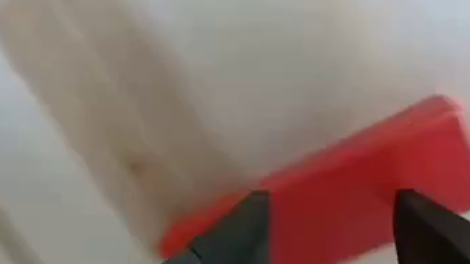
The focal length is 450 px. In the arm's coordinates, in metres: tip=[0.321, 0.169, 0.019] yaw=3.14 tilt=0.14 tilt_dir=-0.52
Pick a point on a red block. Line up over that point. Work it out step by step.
Red block: at (323, 201)
Going straight down, the gripper lands at: (332, 199)
Error right in the image ≈ -0.002 m
Error up in the image ≈ 0.000 m
Image right, in the arm's axes = (cos(yaw), sin(yaw)) = (cos(3.14), sin(3.14)) = (-1.000, 0.002)
Image up, in the arm's axes = (-sin(yaw), cos(yaw)) = (-0.002, -1.000)
Move = error right * image right + error up * image up = -0.002 * (-1.000, 0.002) + 0.000 * (-0.002, -1.000) = (0.002, 0.000) m
New position = tip + move = (0.321, 0.169) + (0.002, 0.000) = (0.323, 0.169) m
Distance to move = sqrt(0.002^2 + 0.000^2) = 0.002 m
Lined up before moving (within 0.02 m)? 0.002 < 0.02, so yes
